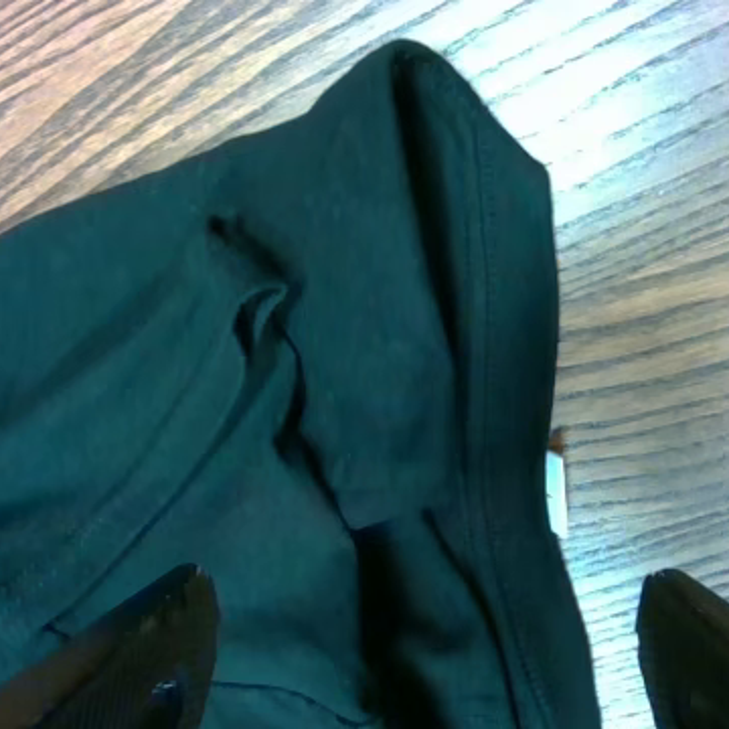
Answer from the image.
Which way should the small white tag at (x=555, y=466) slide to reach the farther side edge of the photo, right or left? left
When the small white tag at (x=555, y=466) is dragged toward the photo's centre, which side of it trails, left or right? right
